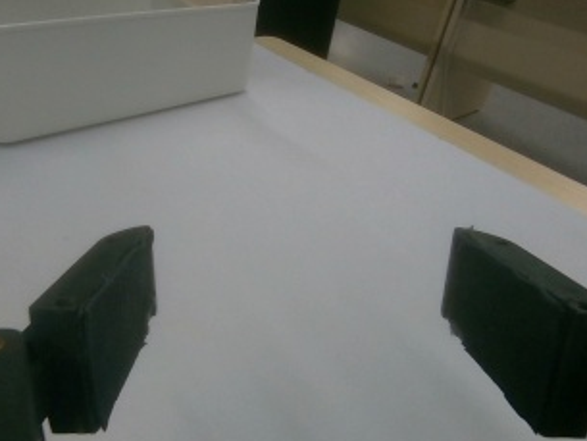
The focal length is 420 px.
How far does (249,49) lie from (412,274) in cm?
28.4

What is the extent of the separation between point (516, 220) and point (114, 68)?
1.158 ft

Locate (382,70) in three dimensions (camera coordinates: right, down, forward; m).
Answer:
(0.497, -0.854, 2.430)

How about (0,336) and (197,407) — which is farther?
(197,407)

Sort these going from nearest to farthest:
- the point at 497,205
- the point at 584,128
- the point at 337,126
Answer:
the point at 497,205 → the point at 337,126 → the point at 584,128

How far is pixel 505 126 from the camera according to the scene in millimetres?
2108

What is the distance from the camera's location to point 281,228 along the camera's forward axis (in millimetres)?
298

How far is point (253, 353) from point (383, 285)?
9.8cm

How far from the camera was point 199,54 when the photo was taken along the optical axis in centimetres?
39.1

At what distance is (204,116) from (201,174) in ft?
0.323

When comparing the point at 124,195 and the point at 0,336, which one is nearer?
the point at 0,336

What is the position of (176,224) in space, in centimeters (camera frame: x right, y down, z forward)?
(-8.2, 0.3, 28.6)

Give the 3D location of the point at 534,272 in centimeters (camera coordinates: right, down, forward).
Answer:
(4.3, 0.9, 7.9)

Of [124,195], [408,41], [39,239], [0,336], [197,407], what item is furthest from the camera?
[408,41]

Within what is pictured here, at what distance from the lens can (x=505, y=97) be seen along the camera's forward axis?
2355 mm

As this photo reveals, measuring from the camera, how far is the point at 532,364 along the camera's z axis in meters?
0.075

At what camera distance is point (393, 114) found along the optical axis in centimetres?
47.2

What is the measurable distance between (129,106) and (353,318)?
0.911 feet

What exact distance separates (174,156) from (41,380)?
1.002 ft

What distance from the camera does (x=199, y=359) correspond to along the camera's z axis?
0.692ft

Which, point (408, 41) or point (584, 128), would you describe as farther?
point (584, 128)

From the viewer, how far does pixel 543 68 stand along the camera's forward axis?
4.788ft

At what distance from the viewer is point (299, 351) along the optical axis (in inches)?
8.79
